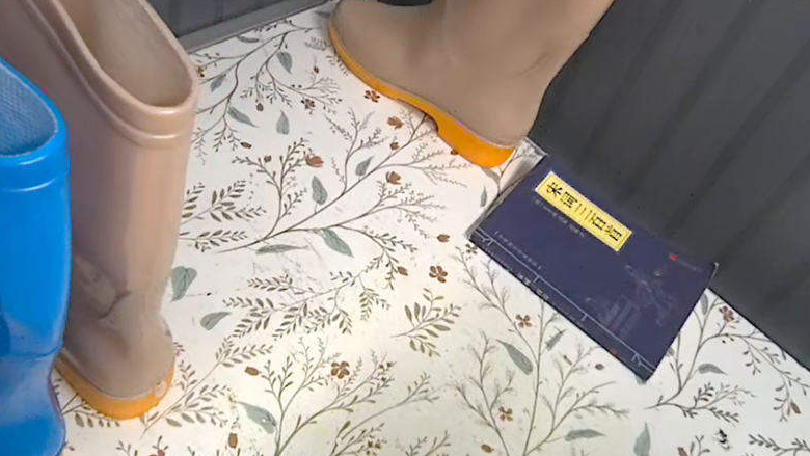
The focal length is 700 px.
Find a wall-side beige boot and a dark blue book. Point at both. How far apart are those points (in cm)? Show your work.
Wall-side beige boot: pixel (62, 14), depth ≈ 25.6 cm
Dark blue book: pixel (595, 264), depth ≈ 61.9 cm
Offset in the image plane ≈ 33.1 cm
Depth offset = 61.9 - 25.6 = 36.3 cm
Total distance = √(offset in the image plane² + depth offset²) = √(33.1² + 36.3²) = 49.1 cm
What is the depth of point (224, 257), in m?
0.543
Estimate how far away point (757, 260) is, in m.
0.676
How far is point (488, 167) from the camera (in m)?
0.685
